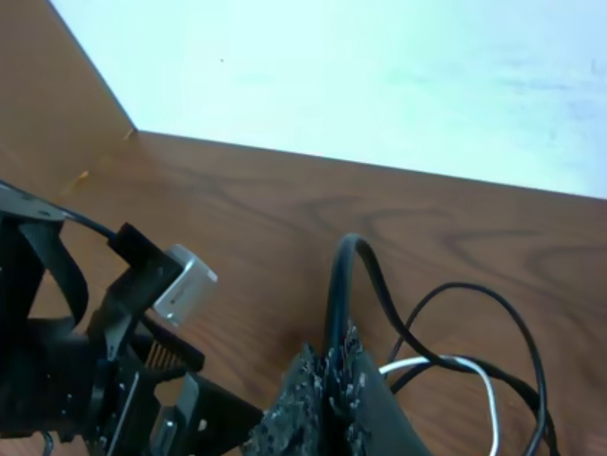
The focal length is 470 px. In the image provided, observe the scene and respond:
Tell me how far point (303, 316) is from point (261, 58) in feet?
1.154

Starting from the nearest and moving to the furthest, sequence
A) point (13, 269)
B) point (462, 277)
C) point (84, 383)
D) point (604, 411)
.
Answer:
point (13, 269)
point (84, 383)
point (604, 411)
point (462, 277)

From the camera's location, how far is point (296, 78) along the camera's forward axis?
0.629m

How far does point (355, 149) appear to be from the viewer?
66.6 centimetres

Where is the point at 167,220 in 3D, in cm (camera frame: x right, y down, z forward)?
(-20.9, -1.3, 73.3)

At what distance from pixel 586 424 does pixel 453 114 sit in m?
0.338

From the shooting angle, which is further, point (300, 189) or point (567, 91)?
point (300, 189)

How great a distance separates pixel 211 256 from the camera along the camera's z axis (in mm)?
645

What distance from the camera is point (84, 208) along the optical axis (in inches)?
32.90

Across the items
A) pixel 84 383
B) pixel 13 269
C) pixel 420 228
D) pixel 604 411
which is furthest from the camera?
pixel 420 228

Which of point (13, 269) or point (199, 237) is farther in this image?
point (199, 237)

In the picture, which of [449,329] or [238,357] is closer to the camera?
[449,329]

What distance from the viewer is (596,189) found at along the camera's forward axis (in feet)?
1.646

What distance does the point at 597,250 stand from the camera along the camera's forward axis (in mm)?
465

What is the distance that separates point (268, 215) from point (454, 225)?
0.256m

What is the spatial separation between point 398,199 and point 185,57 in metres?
0.397

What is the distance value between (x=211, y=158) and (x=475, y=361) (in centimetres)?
55.9

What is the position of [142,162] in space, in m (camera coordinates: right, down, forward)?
(-0.300, -0.123, 0.880)

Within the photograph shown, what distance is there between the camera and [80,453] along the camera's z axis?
0.501m

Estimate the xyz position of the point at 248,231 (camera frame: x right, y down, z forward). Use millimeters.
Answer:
(-75, 5, 654)

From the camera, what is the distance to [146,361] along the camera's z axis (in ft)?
1.011

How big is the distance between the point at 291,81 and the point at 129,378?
1.550 feet

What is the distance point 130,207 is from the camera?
0.792 m
